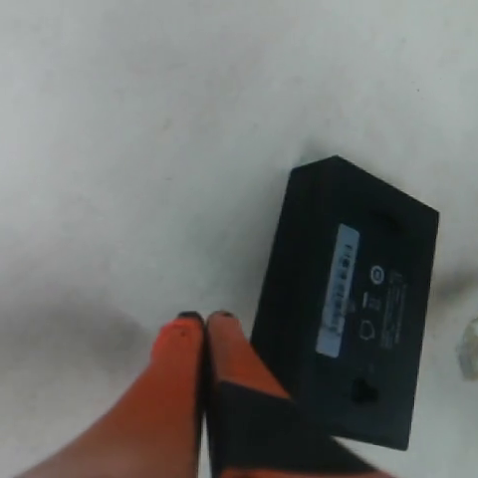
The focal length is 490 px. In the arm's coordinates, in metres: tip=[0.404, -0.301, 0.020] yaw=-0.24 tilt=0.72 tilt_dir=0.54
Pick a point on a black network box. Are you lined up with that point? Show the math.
Black network box: pixel (340, 321)
Going straight down, the gripper lands at: (166, 338)
Error right in the image ≈ 0.041 m
Error up in the image ≈ 0.005 m
Image right, in the arm's axes = (cos(yaw), sin(yaw)) = (cos(-0.24), sin(-0.24)) = (0.971, -0.238)
Image up, in the arm's axes = (-sin(yaw), cos(yaw)) = (0.238, 0.971)
Move = error right · image right + error up · image up = 0.041 · (0.971, -0.238) + 0.005 · (0.238, 0.971) = (0.041, -0.005) m
Goal = tip + move = (0.404, -0.301) + (0.041, -0.005) = (0.445, -0.306) m
Distance to move = √(0.041² + (-0.005)²) = 0.041 m
Lined up (within 0.02 m)? 0.041 ≥ 0.02, so no
